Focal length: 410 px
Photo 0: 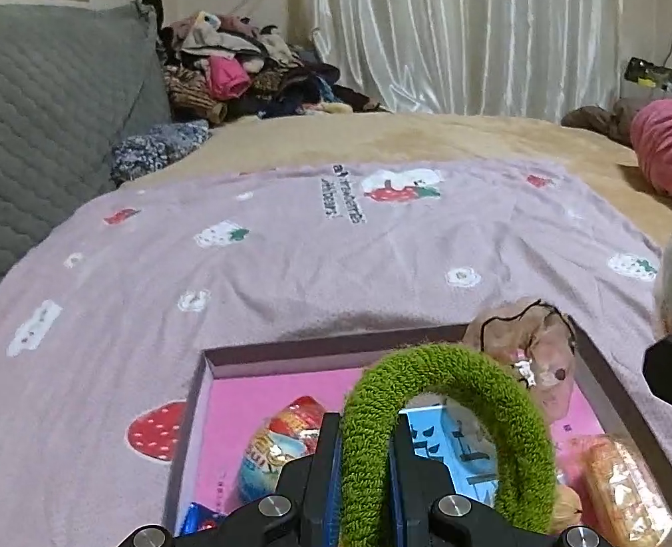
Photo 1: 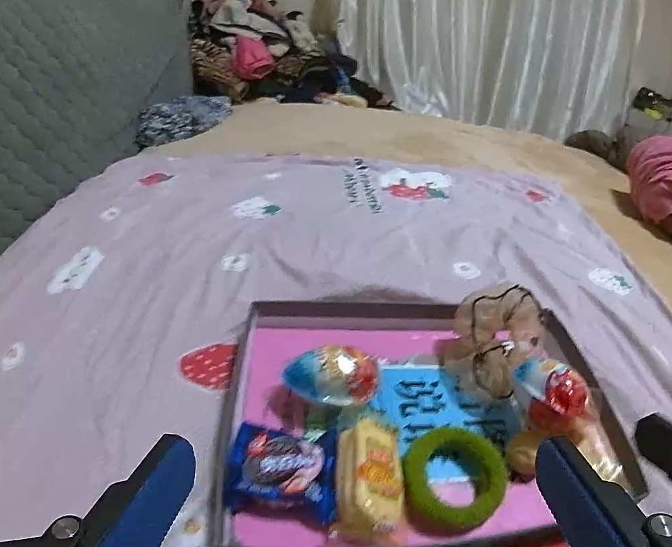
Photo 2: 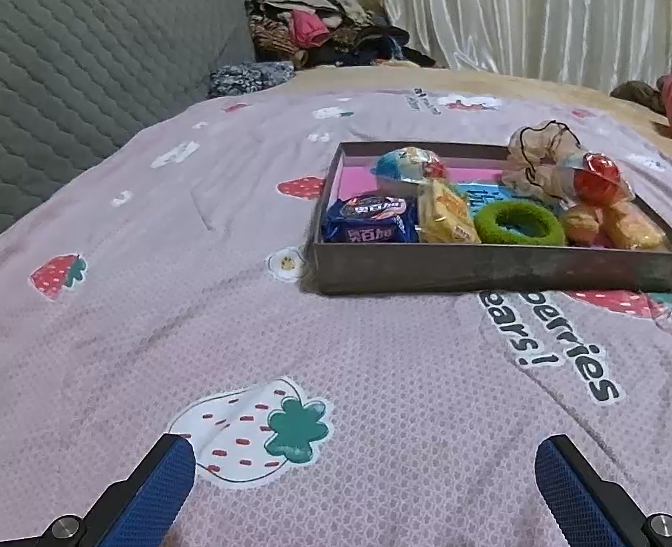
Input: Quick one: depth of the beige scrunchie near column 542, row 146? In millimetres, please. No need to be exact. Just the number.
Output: 384
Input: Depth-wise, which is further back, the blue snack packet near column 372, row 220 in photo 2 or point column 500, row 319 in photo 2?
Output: blue snack packet near column 372, row 220 in photo 2
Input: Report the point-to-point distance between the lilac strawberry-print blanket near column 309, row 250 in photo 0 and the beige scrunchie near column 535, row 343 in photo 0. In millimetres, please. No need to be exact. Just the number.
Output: 288
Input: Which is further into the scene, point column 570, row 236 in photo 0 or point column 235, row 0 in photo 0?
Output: point column 235, row 0 in photo 0
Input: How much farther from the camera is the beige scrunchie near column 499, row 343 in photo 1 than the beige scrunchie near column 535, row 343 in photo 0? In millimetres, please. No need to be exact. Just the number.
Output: 82
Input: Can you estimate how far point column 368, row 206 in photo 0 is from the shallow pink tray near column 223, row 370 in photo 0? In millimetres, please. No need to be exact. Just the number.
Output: 347
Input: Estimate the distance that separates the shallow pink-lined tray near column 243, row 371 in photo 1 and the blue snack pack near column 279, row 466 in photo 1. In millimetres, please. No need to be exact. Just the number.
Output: 97
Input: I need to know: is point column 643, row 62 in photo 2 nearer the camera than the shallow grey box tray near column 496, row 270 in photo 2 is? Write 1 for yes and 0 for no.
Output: 0
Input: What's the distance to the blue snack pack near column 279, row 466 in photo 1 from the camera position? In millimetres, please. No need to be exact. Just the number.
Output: 241
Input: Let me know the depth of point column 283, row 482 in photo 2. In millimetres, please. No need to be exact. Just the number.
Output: 151
